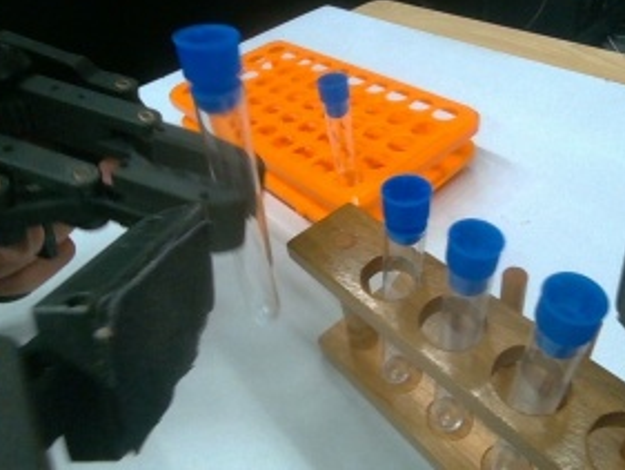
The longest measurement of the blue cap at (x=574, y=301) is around 0.022m.
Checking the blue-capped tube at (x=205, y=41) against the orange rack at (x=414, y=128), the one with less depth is the blue-capped tube.
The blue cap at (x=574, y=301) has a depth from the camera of 0.121m.
